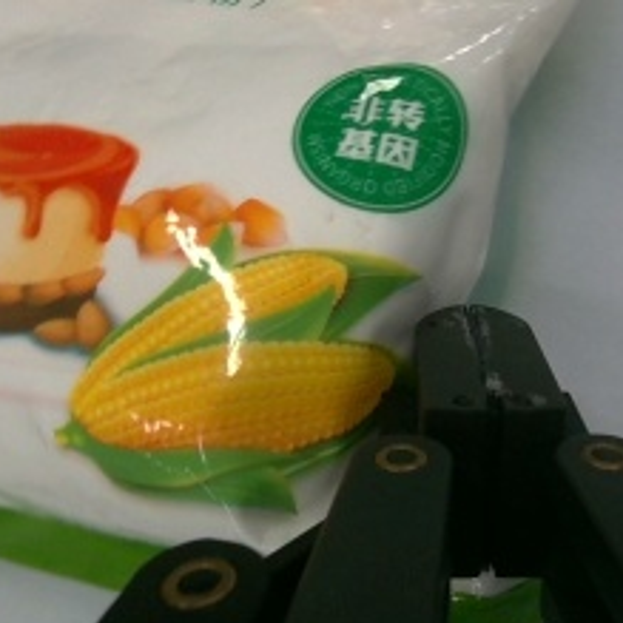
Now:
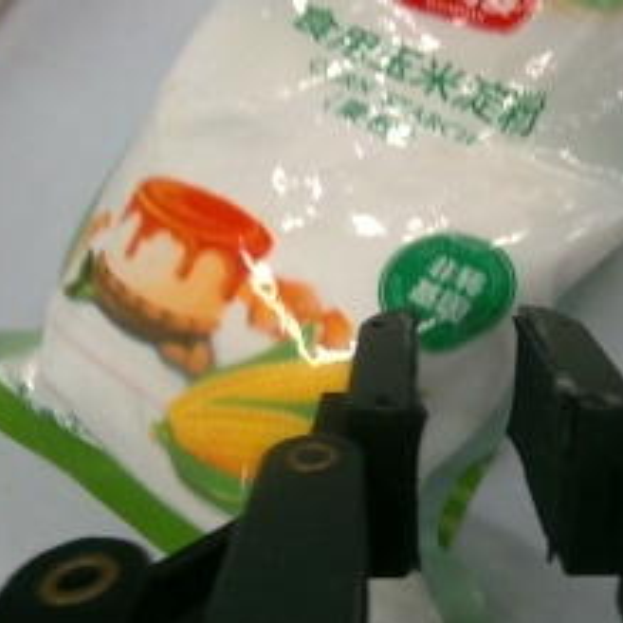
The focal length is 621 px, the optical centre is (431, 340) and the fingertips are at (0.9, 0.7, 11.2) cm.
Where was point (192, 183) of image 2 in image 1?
[4, 122]
